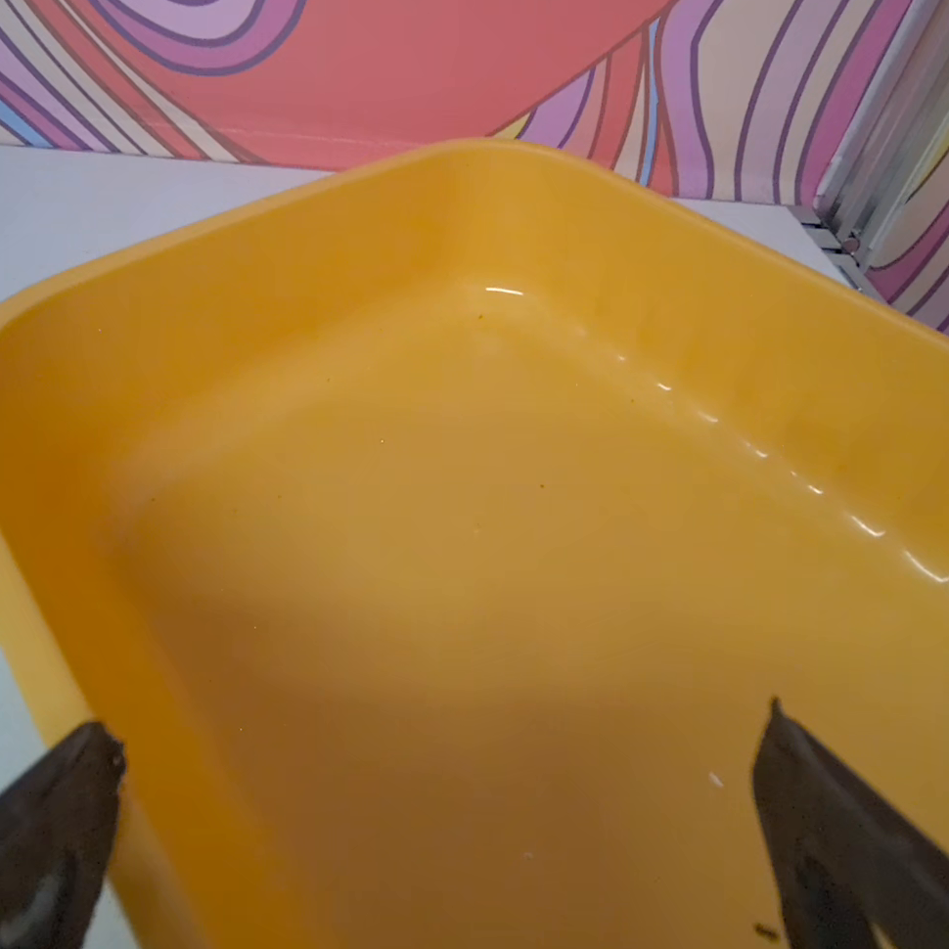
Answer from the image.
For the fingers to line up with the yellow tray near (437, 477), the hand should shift 0.003 meters left.
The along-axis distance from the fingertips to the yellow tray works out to 0.135 meters.
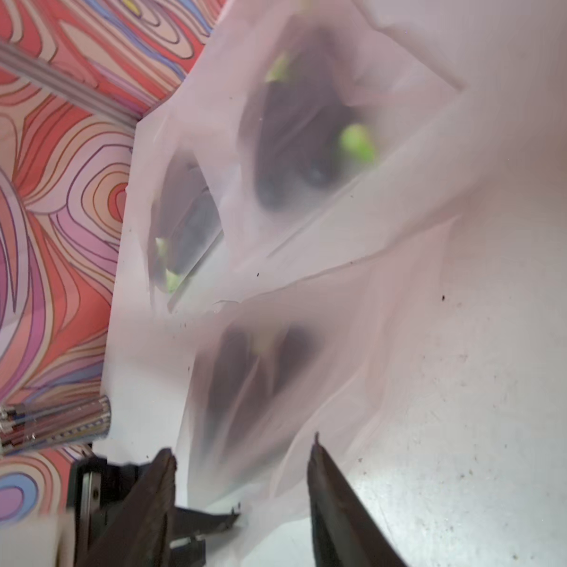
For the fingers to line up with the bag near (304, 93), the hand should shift 0.056 meters right.
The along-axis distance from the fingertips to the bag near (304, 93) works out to 0.289 meters.
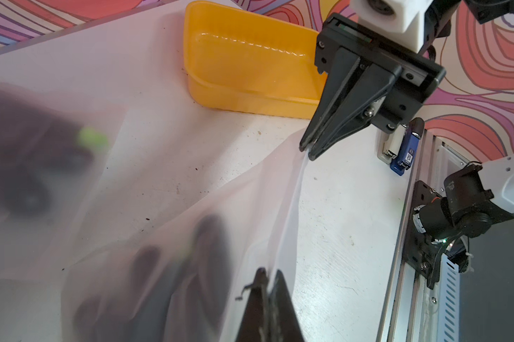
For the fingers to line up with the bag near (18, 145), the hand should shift 0.327 meters left.
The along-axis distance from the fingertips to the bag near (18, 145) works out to 0.218 meters.
